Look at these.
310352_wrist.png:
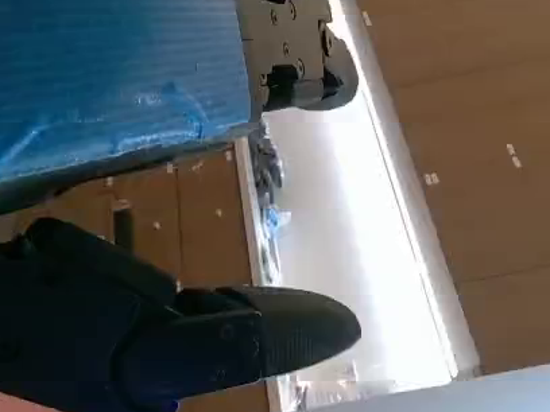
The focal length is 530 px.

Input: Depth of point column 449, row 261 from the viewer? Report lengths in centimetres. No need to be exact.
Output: about 187 cm
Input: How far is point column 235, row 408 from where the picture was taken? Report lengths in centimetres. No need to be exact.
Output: about 168 cm
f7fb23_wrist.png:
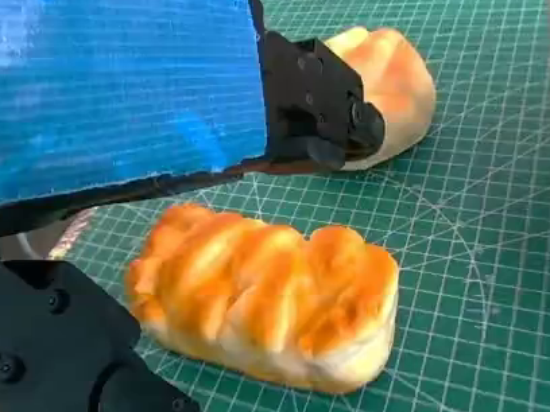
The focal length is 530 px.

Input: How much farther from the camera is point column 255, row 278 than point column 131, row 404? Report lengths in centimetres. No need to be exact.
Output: about 10 cm
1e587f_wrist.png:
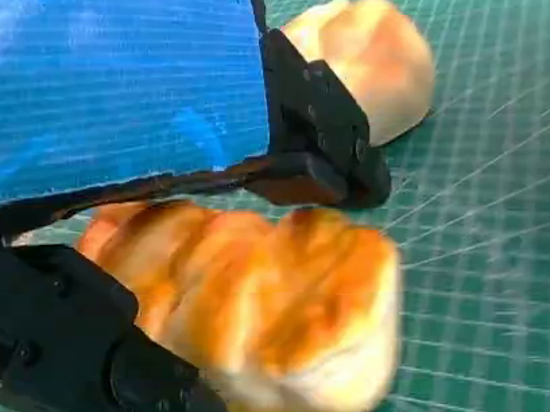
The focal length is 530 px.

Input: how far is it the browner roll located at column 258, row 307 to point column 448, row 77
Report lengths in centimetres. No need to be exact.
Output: about 18 cm
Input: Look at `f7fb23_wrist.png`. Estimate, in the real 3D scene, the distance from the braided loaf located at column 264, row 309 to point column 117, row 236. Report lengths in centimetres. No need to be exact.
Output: about 13 cm
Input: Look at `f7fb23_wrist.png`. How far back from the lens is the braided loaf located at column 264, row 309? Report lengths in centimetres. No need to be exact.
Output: about 18 cm
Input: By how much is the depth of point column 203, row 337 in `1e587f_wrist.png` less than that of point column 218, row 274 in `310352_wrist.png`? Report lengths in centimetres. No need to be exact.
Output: 192 cm
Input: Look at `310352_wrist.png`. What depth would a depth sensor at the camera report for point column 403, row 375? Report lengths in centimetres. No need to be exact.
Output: about 198 cm
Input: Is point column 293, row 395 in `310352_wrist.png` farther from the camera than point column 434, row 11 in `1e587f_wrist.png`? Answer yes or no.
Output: yes
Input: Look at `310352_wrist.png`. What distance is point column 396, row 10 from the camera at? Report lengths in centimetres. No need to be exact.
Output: about 267 cm
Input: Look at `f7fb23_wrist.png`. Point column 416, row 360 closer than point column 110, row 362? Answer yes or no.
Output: no
